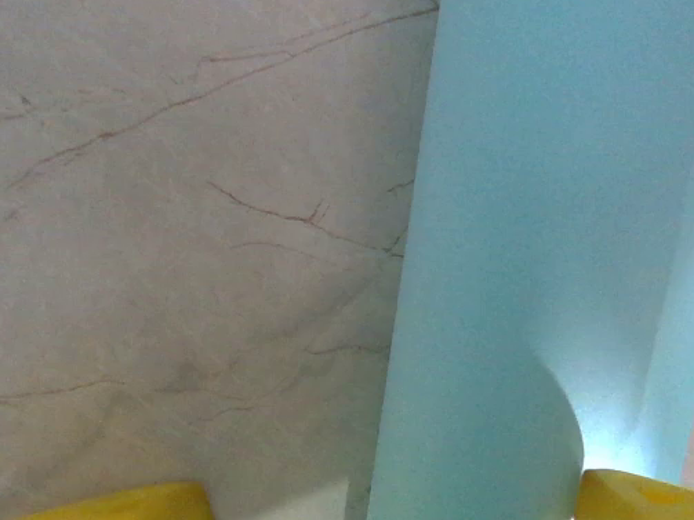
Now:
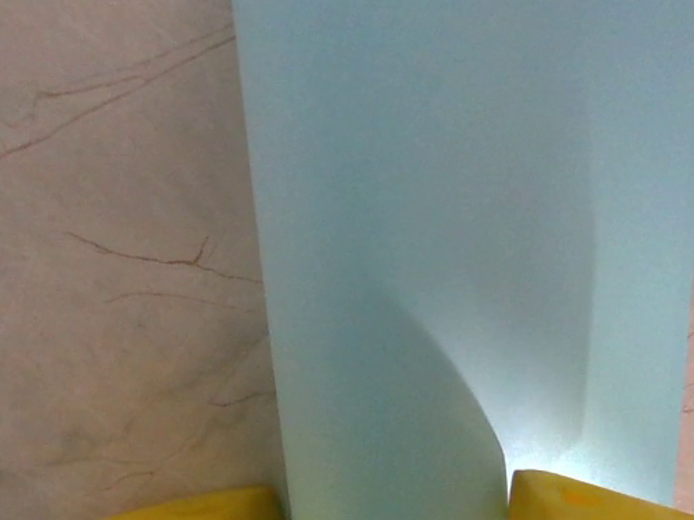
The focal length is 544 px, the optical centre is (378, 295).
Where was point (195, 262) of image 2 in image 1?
[309, 220]
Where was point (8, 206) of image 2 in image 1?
[164, 153]
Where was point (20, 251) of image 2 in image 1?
[166, 194]
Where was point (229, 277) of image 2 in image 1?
[336, 237]
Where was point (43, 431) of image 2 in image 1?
[161, 360]
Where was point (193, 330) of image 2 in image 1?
[300, 281]
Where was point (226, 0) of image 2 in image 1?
out of view
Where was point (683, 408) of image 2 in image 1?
out of view
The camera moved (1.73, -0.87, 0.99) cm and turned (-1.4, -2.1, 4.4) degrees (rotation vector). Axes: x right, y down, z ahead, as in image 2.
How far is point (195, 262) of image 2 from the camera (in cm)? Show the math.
In image 1: (309, 220)
Lens distortion: small
With the camera's turn undone = (309, 220) rotated by (1.4, 2.1, -4.4) degrees = (323, 212)
Parallax in x = 323 - 195 = 128 px
Pixels from centre = 323 - 378 = -55 px
Depth = (focal length × move right - pixels from centre × move ahead) / parallax = (544 × 1.73 - (-55) × 0.99) / 128 = (941.12 - (-54.45)) / 128 = 995.57 / 128 = 7.8 cm
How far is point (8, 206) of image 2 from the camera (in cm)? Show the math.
In image 1: (164, 153)
Lens distortion: small
With the camera's turn undone = (164, 153) rotated by (1.4, 2.1, -4.4) degrees = (175, 157)
Parallax in x = 175 - 8 = 167 px
Pixels from centre = 175 - 378 = -203 px
Depth = (focal length × move right - pixels from centre × move ahead) / parallax = (544 × 1.73 - (-203) × 0.99) / 167 = (941.12 - (-200.97)) / 167 = 1142.09 / 167 = 6.8 cm
